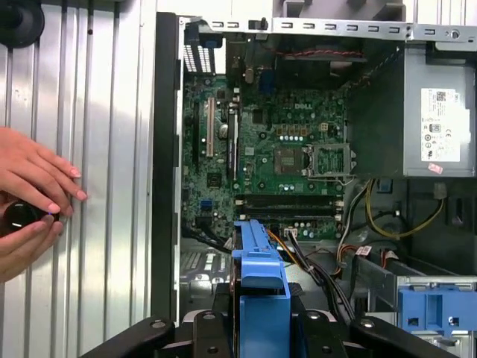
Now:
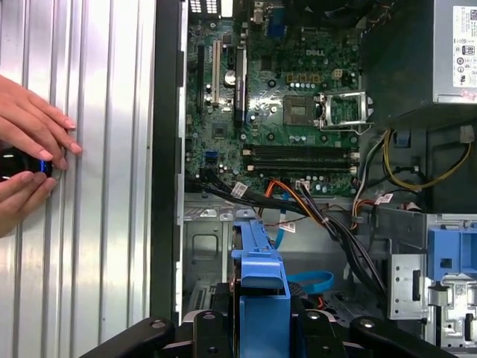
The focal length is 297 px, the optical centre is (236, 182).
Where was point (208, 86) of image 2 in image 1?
[203, 139]
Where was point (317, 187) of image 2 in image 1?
[305, 233]
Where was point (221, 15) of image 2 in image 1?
[215, 72]
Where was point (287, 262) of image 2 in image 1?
hidden
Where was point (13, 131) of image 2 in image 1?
[24, 187]
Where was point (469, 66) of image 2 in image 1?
[436, 142]
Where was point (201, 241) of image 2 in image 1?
[197, 282]
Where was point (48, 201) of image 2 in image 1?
[56, 242]
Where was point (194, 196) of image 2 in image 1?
[191, 241]
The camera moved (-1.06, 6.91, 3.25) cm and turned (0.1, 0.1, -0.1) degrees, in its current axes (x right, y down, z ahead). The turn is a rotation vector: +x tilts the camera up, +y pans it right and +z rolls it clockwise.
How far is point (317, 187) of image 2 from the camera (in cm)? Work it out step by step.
Match in image 1: (305, 233)
Lens distortion: small
Without the rotation = (305, 233) rotated by (-0.1, -0.1, 0.1) degrees = (304, 234)
Disparity in y = 234 − 187 = 47 px
Pixels from centre = 234 − 182 = 52 px
Depth = (focal length × move down − pixels from centre × move ahead) ÷ disparity = (297 × 6.91 − 52 × 3.25) ÷ 47 = (2052.27 − 169) ÷ 47 = 1883.27 ÷ 47 = 40.1 cm
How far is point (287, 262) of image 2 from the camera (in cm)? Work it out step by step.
Match in image 1: hidden, so can't triangulate
Depth ≈ 43.0 cm
